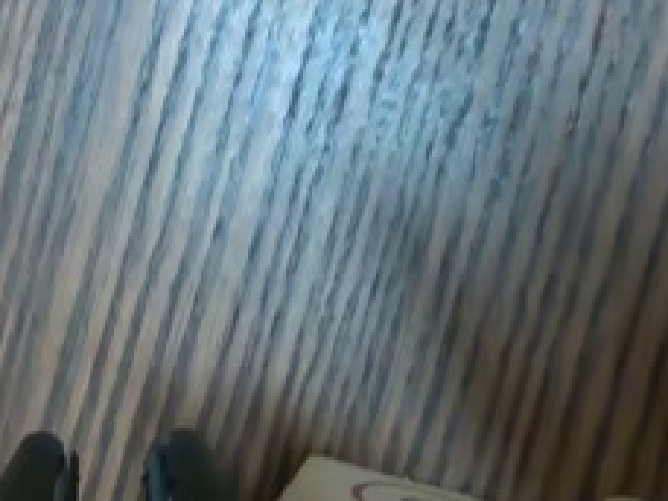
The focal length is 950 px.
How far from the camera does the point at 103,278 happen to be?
0.12 metres

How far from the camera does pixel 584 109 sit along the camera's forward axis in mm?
113

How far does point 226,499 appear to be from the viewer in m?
0.08

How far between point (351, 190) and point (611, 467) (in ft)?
0.13

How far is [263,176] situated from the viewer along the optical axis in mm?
118

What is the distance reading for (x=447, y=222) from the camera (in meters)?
0.12

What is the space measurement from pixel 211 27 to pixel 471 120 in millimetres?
33

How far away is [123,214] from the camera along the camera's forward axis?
12.1 centimetres

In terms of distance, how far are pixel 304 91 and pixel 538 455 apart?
0.159 feet

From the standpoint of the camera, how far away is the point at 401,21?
0.12 metres

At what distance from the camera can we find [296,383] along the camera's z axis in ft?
0.39

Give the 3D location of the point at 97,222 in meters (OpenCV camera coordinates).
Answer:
(-0.031, -0.003, 0.122)

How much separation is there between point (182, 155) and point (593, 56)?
0.05 metres

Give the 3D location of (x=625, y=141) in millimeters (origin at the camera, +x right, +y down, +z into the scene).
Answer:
(31, -12, 112)

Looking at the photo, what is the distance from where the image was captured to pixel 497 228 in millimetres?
115

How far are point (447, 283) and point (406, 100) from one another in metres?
0.02

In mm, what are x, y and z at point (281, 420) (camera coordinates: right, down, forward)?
(-7, 20, 119)
